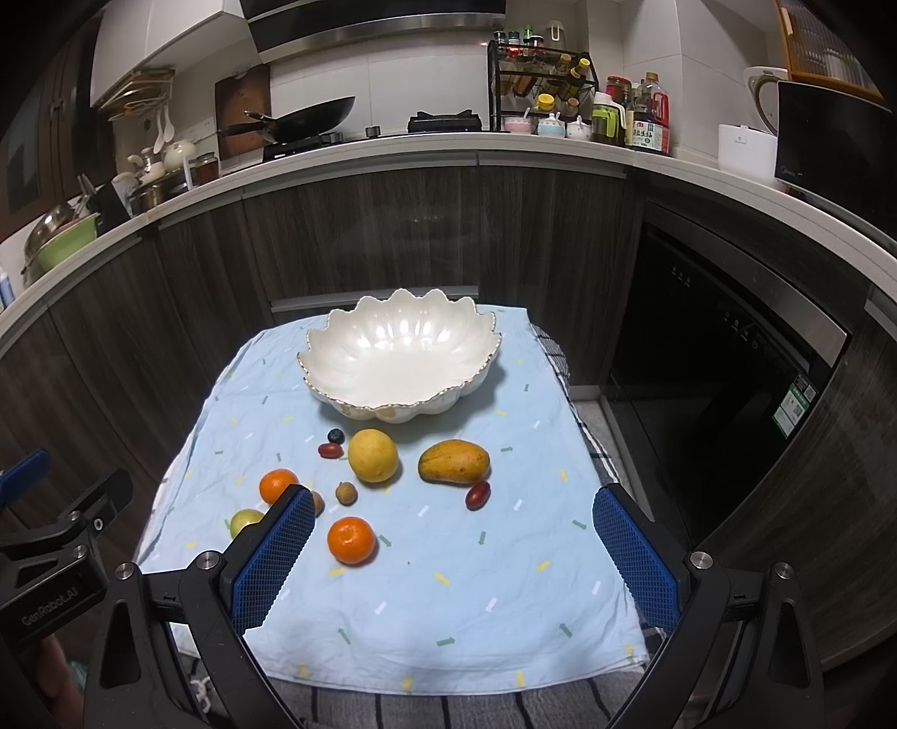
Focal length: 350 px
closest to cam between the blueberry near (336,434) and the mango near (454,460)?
The mango
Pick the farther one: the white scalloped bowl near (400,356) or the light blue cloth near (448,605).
The white scalloped bowl
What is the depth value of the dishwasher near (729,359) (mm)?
445 millimetres
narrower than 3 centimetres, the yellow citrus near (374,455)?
No
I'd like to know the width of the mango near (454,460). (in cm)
4.9 centimetres
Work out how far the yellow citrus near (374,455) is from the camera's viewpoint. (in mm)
340 millimetres
